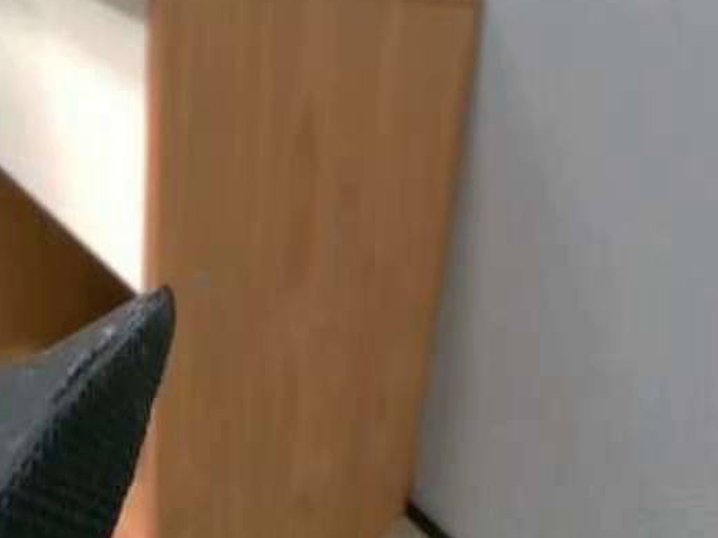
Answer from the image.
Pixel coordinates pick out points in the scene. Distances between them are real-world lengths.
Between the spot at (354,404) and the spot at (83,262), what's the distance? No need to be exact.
It comes to 353 millimeters.
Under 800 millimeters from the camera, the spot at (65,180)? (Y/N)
Y
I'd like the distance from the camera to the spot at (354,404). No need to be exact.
Roughly 564 millimeters.
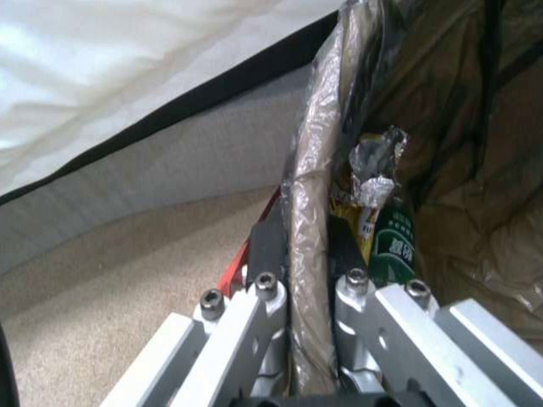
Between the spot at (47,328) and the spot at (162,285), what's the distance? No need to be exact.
It comes to 214 millimeters.
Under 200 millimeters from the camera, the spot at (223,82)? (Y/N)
N
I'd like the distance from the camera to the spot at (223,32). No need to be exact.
Roughly 268 millimeters.
